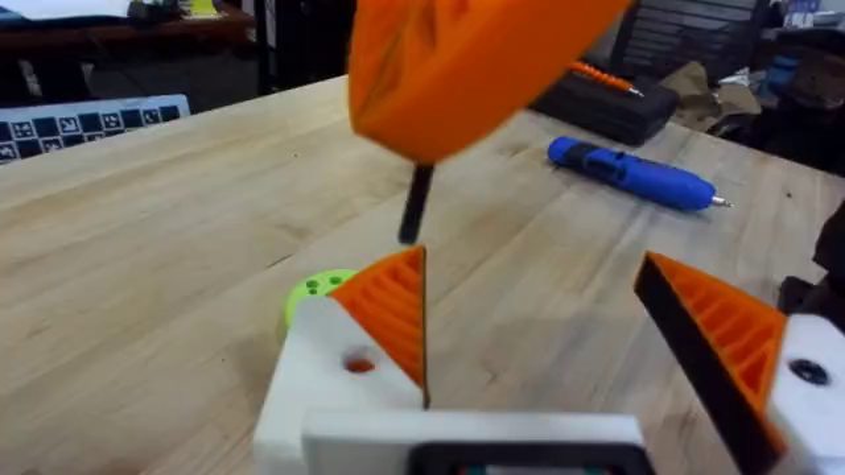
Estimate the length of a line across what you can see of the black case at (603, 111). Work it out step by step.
Real size ≈ 7.7 cm
Opposite edges: (600, 134), (607, 85)
Size in the image = √((607 - 600)² + (134 - 85)²) = 49 px
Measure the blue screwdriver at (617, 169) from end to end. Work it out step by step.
Real size ≈ 23.4 cm
Opposite edges: (548, 149), (731, 204)
Size in the image = √((731 - 548)² + (204 - 149)²) = 191 px
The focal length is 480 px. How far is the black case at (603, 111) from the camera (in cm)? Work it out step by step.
Depth = focal length · real size / size in the image = 480 · 7.7 / 49 = 75.4 cm
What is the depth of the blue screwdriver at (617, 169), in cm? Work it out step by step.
Depth = focal length · real size / size in the image = 480 · 23.4 / 191 = 58.8 cm
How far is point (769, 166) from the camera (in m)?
0.756
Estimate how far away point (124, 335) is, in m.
0.346
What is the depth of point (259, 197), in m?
0.511
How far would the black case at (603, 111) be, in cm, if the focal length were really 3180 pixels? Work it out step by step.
Depth = focal length · real size / size in the image = 3180 · 7.7 / 49 = 499.7 cm
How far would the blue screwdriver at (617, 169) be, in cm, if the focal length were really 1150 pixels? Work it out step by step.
Depth = focal length · real size / size in the image = 1150 · 23.4 / 191 = 140.9 cm
